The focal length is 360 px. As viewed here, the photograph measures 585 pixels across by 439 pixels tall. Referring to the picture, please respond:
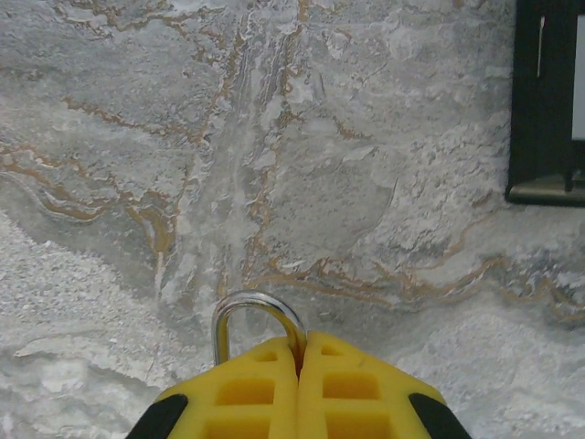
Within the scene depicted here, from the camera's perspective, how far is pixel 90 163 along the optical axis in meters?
0.175

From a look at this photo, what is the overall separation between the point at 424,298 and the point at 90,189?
16.6 centimetres

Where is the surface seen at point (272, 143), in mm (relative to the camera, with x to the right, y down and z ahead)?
(-10, -35, 166)

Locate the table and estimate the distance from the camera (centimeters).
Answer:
(182, 137), 17.1 centimeters

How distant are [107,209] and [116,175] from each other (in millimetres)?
17

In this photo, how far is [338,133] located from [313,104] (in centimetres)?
1.8

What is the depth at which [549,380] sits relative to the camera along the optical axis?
150 mm

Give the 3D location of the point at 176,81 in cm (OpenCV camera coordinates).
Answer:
(-5.7, -6.6, 17.2)

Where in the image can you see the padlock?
(260,295)

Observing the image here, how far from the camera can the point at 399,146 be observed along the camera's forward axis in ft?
0.526

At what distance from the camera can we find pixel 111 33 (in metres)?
0.177

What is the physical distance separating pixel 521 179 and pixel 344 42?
9.8 cm

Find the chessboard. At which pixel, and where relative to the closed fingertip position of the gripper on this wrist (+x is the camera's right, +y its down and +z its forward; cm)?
(548, 101), offset (9.1, -7.8, 3.4)

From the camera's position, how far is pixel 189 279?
167 millimetres

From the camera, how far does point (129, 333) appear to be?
0.169m

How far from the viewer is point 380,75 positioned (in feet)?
0.533

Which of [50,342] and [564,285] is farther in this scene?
[50,342]

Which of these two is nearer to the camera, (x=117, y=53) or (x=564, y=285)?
(x=564, y=285)

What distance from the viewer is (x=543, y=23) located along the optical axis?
0.135 metres
